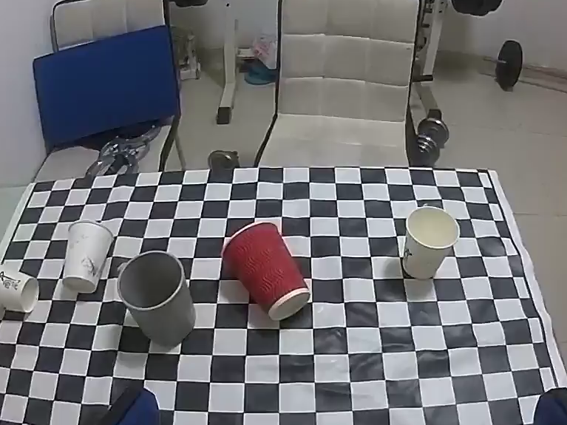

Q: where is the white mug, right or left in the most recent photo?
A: right
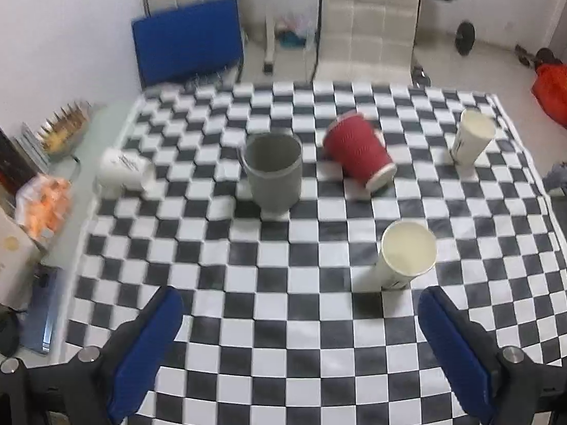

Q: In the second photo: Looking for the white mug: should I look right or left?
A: left
